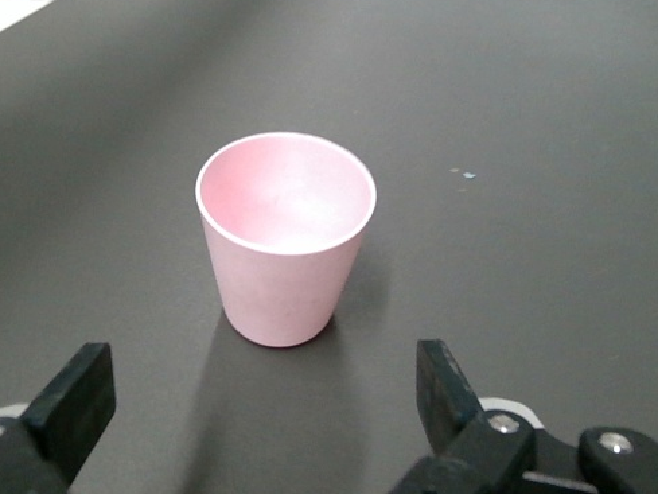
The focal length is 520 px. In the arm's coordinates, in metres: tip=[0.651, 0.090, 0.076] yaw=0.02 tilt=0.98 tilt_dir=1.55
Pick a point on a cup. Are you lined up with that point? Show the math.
Cup: pixel (285, 199)
Going straight down, the gripper lands at: (266, 470)
Error right in the picture ≈ 0.005 m
Error up in the picture ≈ 0.108 m
Picture right, in the arm's axes = (cos(yaw), sin(yaw)) = (cos(0.02), sin(0.02)) = (1.000, 0.020)
Picture up, in the arm's axes = (-sin(yaw), cos(yaw)) = (-0.020, 1.000)
Move = error right × picture right + error up × picture up = 0.005 × (1.000, 0.020) + 0.108 × (-0.020, 1.000) = (0.003, 0.108) m
New position = tip + move = (0.651, 0.090) + (0.003, 0.108) = (0.654, 0.198) m
Length of the move = √(0.003² + 0.108²) = 0.108 m
Lined up (within 0.02 m)? 0.108 ≥ 0.02, so no
